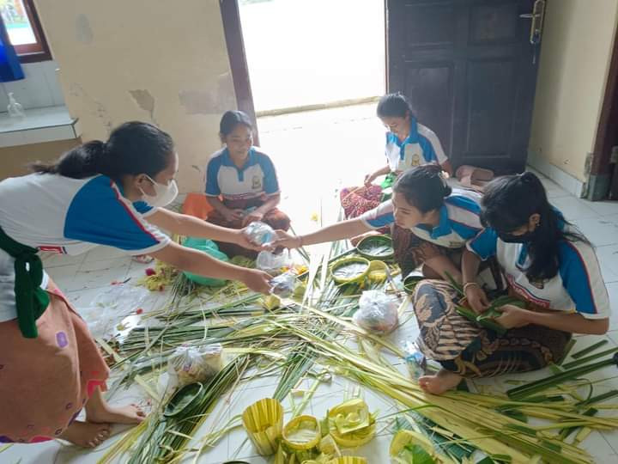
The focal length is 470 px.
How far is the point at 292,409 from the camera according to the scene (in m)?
1.90

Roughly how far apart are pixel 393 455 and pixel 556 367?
2.59ft

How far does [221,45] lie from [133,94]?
77cm

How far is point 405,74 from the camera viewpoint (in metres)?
3.65

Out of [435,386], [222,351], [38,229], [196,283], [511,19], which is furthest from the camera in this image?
[511,19]

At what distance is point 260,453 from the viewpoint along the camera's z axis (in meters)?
1.73

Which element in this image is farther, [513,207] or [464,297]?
[464,297]

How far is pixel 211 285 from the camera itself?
109 inches

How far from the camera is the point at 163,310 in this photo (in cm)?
263

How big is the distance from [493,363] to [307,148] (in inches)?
141

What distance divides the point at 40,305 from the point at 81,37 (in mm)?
2529

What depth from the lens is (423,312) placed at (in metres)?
1.98

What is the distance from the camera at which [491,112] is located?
3.70 metres

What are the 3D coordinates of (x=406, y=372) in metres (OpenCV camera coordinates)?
(0.42, 0.61, 2.03)

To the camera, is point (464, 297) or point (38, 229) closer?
point (38, 229)

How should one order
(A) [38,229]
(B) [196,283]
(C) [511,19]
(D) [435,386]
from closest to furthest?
1. (A) [38,229]
2. (D) [435,386]
3. (B) [196,283]
4. (C) [511,19]

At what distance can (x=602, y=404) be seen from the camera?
1.76m

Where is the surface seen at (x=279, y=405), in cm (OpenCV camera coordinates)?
(-11, 64, 174)

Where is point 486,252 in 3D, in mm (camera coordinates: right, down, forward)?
(762, 87, 2014)

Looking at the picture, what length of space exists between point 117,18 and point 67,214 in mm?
2387

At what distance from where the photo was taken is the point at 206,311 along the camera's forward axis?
2.55 meters

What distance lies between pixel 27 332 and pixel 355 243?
1.92 m

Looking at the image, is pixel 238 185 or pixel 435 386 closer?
pixel 435 386
